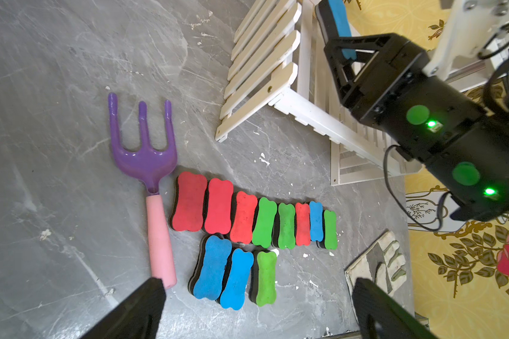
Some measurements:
Prompt: Report the distance the purple garden fork lies ahead of the fingertips along the gripper's heading. In centimetres, please. Answer in JSON.
Response: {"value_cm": 16.9}

Prompt: Does aligning the hand with the blue eraser seen at column 243, row 259 involve moving right? Answer in JSON.
Response: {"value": false}

Prompt: Distance from the end of the fingers to the green eraser seen at column 267, row 206, please. In centimetres, please. Answer in JSON.
Response: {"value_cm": 23.8}

Prompt: how much left or right till im lined up with the purple garden fork
In centimetres, please. Answer in JSON. Positive means right.
Response: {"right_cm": -13.3}

